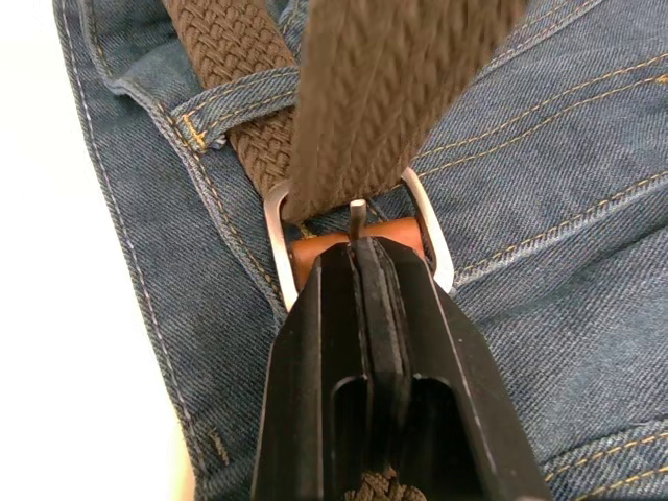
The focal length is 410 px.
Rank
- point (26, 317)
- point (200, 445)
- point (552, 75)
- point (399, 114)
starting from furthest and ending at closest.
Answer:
point (552, 75) > point (26, 317) > point (200, 445) > point (399, 114)

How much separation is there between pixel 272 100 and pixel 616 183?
0.10m

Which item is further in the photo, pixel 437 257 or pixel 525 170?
pixel 525 170

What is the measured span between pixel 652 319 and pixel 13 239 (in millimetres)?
175

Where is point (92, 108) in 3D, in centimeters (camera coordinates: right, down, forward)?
(-8.0, -4.6, 13.3)

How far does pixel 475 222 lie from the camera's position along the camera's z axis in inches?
4.24

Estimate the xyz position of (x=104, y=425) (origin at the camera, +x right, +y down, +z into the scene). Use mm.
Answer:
(-55, 42, 96)

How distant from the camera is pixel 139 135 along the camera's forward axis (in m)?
0.13

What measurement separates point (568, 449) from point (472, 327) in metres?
0.04

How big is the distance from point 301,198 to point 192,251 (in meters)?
0.04

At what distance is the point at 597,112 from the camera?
0.12 m

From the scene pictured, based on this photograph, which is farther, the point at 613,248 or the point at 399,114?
the point at 613,248

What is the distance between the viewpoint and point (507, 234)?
0.10 meters

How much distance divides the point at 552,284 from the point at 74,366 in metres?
0.12

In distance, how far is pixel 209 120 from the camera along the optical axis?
0.11 meters

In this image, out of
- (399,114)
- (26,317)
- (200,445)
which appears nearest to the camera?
(399,114)

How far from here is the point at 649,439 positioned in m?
0.08

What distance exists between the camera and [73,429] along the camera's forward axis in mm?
97

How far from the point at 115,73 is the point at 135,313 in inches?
3.14

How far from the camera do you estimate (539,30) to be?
5.59 inches

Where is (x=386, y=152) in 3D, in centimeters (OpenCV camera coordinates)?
(1.0, -1.9, 8.2)

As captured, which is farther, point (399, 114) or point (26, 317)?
point (26, 317)

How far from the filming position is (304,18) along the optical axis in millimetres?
134
